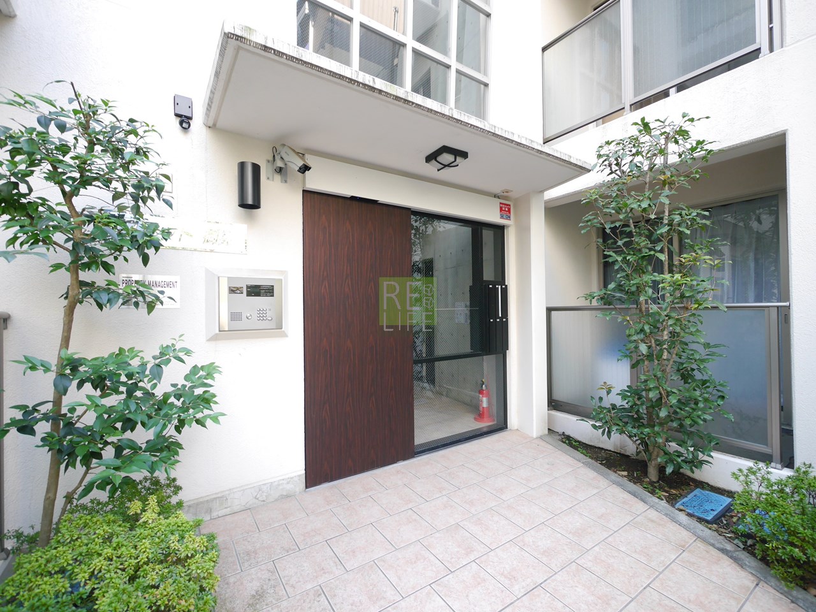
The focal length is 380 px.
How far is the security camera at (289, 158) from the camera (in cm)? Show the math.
Opposite edges: (273, 165), (310, 165)
True span ≈ 25.4 cm
Apparent span = 310 - 273 = 37 px
Depth = focal length · true span / apparent span = 380 · 25.4 / 37 = 260.9 cm
